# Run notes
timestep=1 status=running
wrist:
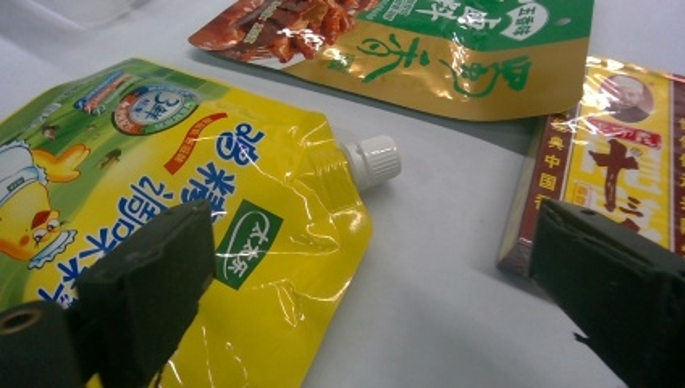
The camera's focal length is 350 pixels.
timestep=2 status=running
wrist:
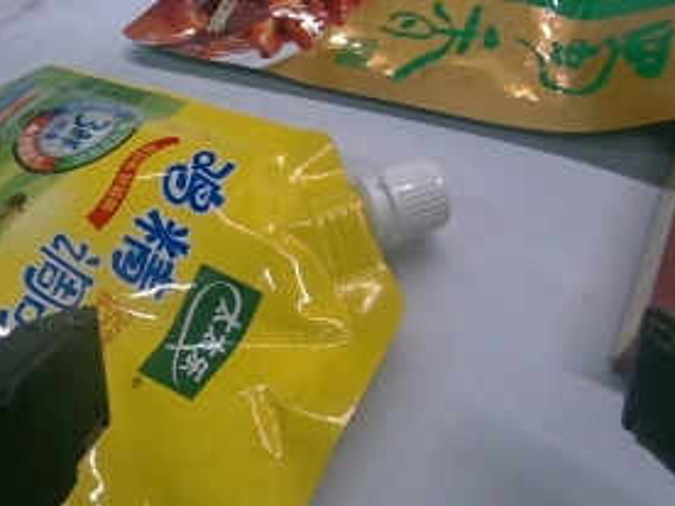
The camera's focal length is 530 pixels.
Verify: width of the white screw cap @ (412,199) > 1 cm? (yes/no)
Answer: yes
